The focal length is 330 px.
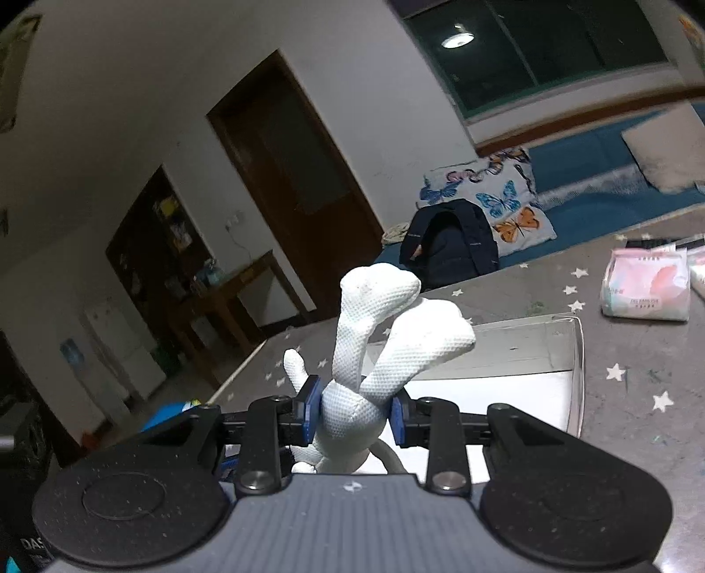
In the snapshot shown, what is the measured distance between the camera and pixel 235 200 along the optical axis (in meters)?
2.468

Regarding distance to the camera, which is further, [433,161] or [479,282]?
[433,161]

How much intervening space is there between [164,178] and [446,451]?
11.284 feet

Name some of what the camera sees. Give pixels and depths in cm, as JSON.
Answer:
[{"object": "rabbit", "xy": [352, 410], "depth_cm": 11.4}]

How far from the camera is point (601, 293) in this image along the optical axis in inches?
12.30

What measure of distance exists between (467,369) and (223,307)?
2028 millimetres

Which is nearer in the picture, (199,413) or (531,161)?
(199,413)

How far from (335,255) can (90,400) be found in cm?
372.1

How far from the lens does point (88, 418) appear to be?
10.013 ft

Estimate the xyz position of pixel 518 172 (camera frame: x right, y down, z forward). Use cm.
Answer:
(82.4, -66.6, 138.1)

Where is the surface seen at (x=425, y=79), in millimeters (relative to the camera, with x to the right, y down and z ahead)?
(430, -1336, 1562)

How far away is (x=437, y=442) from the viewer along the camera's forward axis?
0.070 m

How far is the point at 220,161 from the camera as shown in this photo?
2.324 m

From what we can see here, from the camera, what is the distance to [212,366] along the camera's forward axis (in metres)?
3.276

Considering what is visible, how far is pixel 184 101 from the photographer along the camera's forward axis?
2.103 metres

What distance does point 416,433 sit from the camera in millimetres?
89

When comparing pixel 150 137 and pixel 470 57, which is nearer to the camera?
pixel 470 57

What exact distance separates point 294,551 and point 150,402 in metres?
4.349
